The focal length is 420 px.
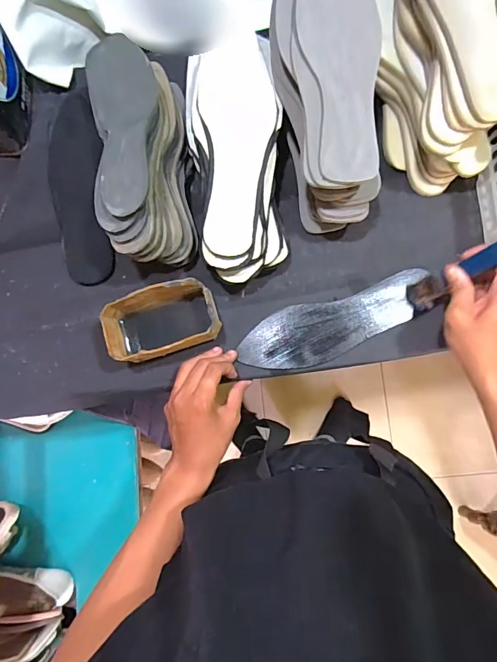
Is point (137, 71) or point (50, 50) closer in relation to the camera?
point (137, 71)

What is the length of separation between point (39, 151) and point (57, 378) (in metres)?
0.310

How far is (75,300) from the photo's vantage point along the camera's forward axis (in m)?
0.547

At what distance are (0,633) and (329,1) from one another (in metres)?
0.999

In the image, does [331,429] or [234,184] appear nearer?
[234,184]

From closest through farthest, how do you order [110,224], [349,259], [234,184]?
[110,224], [234,184], [349,259]

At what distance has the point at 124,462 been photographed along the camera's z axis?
0.792 meters

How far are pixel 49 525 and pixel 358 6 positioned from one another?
36.73 inches

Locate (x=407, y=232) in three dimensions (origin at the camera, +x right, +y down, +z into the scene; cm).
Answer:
(20.2, -12.5, 52.9)

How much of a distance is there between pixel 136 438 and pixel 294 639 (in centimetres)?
63.0

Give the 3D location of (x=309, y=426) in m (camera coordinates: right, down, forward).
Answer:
(0.197, 0.308, 1.345)

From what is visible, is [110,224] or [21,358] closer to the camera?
[110,224]

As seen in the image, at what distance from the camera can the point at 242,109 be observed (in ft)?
1.601

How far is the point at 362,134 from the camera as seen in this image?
1.408 feet

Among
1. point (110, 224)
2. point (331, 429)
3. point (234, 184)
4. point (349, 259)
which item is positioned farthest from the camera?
point (331, 429)

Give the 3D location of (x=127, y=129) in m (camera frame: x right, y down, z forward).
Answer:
(-0.131, -0.219, 0.452)

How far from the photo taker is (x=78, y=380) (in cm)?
54.5

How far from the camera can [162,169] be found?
0.485 meters

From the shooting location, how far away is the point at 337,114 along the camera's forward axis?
438 millimetres

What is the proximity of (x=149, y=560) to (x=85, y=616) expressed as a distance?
0.221 feet

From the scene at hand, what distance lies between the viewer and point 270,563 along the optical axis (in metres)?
0.276

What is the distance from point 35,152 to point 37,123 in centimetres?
3.6

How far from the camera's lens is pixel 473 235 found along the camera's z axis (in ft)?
1.713
